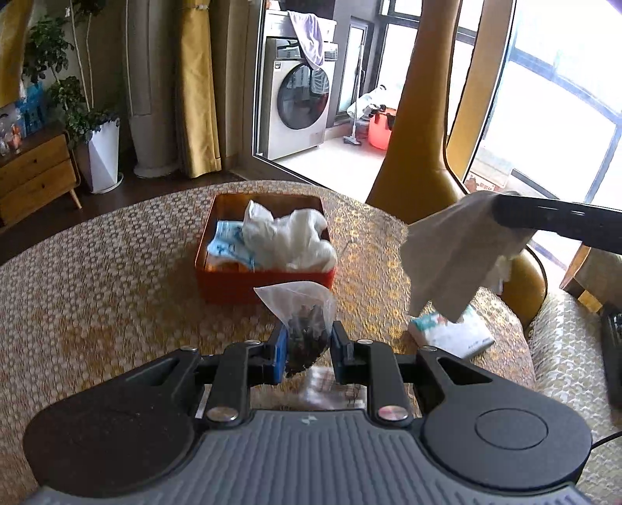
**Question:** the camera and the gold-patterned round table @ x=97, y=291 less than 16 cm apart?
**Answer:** no

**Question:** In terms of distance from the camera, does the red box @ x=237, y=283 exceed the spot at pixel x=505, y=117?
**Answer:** no

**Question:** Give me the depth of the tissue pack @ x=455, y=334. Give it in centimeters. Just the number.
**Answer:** 36

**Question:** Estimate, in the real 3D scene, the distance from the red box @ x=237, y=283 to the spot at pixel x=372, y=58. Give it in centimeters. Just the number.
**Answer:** 264

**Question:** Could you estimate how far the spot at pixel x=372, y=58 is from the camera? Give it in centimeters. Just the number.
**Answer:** 213

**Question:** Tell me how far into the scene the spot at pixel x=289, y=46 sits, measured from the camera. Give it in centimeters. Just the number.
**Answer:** 136

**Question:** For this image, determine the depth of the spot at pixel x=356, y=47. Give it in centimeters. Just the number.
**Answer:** 192

